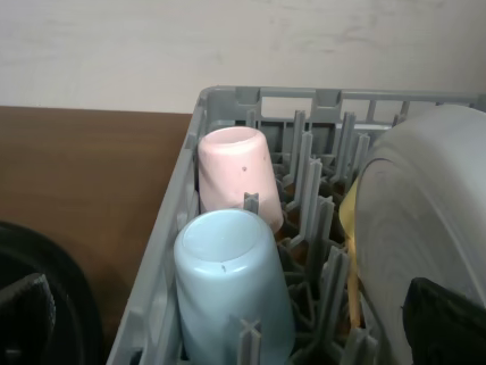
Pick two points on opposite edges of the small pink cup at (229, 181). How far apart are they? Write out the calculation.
Physical span ≈ 6.4 cm
Opposite edges: (198, 185), (274, 177)
Span in pixels = √((274 − 198)² + (185 − 177)²) = 76 px
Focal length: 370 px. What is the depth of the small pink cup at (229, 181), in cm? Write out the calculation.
Distance from the camera = focal length × physical span ÷ span in pixels = 370 × 6.4 ÷ 76 = 31.2 cm
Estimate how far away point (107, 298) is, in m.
0.30
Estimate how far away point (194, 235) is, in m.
0.21
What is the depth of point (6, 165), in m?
0.48
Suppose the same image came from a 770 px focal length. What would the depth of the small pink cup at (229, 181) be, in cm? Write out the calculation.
Distance from the camera = focal length × physical span ÷ span in pixels = 770 × 6.4 ÷ 76 = 64.8 cm
